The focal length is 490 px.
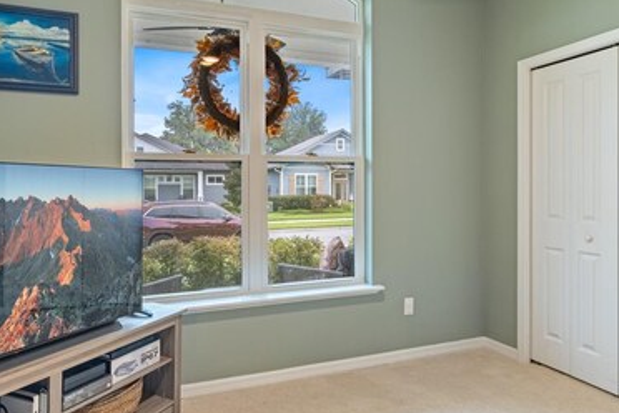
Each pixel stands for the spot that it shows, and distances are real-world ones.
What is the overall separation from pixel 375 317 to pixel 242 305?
952mm

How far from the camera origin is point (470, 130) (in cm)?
365

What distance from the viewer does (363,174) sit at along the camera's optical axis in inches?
132

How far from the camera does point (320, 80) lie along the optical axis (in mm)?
3310

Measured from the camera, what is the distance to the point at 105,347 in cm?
206

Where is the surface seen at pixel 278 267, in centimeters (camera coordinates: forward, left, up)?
(323, 20, -39)

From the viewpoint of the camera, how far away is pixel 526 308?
3.39 meters

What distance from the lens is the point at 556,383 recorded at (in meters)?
3.03

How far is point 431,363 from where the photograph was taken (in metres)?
3.35

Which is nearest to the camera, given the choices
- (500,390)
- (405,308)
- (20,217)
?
(20,217)

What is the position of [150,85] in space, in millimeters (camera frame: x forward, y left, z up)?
(2875, 938, 714)

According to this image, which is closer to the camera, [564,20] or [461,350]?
[564,20]

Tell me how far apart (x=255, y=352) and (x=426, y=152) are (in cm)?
178

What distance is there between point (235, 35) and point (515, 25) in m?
1.92

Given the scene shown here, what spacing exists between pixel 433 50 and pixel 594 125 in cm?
117

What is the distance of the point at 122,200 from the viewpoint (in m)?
2.31

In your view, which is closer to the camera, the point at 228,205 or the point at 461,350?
the point at 228,205

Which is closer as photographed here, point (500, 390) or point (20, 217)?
point (20, 217)

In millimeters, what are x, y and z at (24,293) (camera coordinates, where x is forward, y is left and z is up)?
(1850, 1072, -326)

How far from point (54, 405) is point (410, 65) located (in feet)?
9.34

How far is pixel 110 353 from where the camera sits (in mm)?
2174

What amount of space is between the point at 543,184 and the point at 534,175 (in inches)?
3.3

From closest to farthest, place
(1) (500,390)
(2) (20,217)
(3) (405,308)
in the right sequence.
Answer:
(2) (20,217), (1) (500,390), (3) (405,308)
